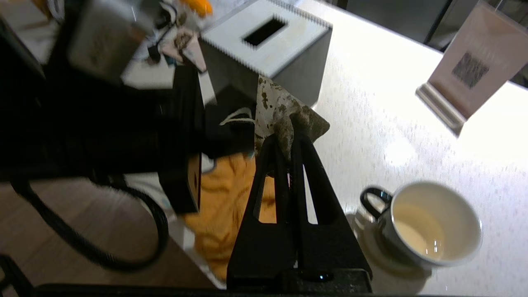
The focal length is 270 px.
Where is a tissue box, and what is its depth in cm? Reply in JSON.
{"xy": [268, 40], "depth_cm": 35.7}
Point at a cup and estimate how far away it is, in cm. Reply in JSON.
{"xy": [430, 226], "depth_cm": 33.5}
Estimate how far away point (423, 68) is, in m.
0.523
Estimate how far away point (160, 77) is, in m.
0.547
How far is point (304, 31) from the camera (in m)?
0.364
